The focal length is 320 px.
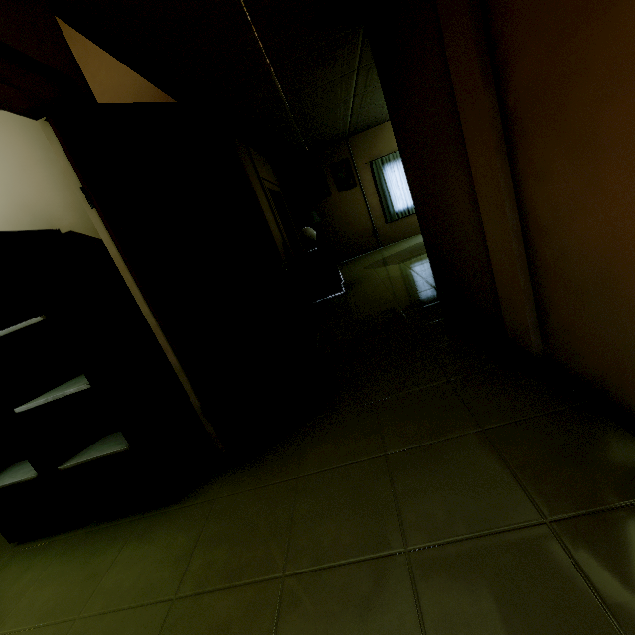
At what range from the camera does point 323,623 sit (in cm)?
107

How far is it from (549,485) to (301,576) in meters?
1.02

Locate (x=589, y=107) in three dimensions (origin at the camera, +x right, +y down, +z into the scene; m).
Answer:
(0.86, -0.66, 1.00)

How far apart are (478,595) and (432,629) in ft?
0.58

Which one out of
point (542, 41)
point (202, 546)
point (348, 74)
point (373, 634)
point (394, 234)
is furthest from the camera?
point (394, 234)

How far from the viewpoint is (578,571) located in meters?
0.96

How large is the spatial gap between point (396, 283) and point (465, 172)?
8.94 feet

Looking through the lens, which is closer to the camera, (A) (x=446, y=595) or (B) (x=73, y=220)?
(A) (x=446, y=595)

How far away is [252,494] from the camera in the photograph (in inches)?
68.7

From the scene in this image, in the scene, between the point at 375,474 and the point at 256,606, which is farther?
the point at 375,474

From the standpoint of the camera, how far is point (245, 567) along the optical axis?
1.36 metres

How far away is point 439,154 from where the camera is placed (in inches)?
92.7

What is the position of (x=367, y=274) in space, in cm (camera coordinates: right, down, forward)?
(95, -82, 602)

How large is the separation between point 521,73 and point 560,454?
1543 mm

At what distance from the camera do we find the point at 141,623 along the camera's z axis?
1296mm

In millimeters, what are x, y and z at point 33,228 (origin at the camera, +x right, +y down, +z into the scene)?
(-1617, -505, 1806)

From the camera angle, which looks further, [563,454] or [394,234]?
[394,234]

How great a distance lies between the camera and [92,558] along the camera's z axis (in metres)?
1.74

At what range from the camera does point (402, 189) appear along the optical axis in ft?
26.3

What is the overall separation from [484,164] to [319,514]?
192 cm

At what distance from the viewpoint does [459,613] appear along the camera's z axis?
0.97m

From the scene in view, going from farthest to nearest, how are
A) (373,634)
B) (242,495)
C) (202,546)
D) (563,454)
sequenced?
(242,495) > (202,546) > (563,454) > (373,634)

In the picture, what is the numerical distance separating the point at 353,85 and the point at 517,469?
515 centimetres
